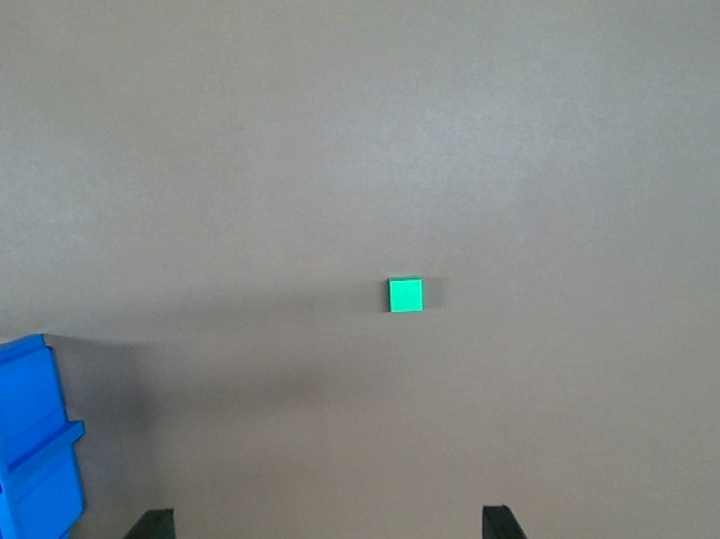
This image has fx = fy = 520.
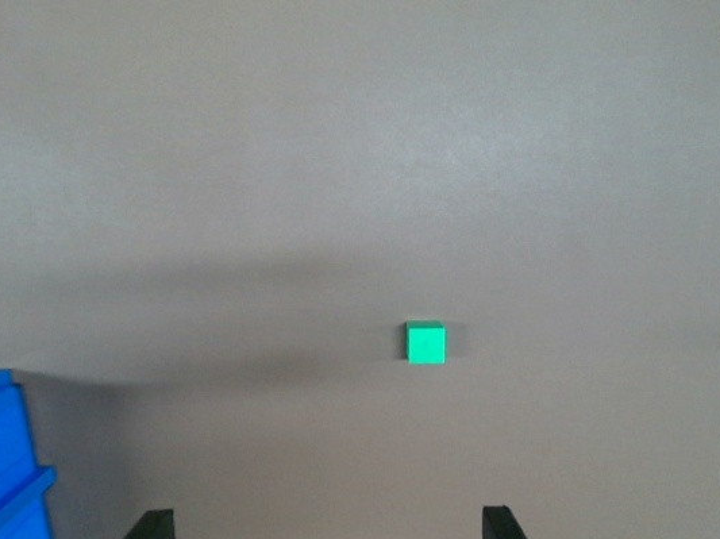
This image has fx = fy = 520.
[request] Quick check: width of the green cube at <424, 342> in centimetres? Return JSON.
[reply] {"result_cm": 3.9}
